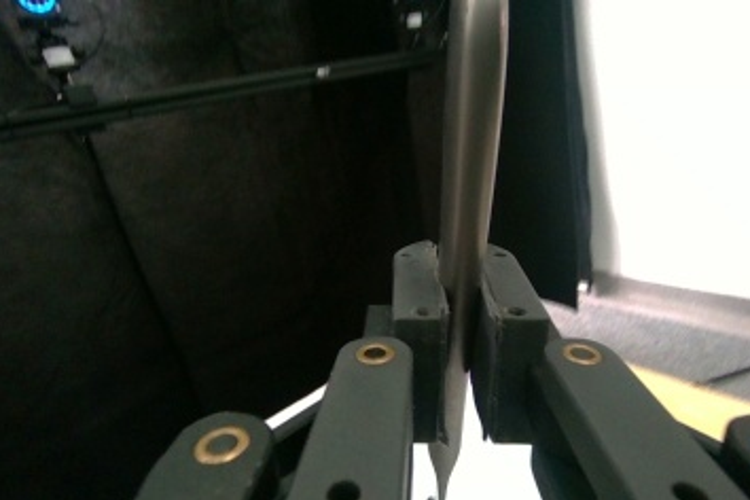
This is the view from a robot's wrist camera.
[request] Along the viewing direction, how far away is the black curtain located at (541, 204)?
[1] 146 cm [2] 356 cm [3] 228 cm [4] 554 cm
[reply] 1
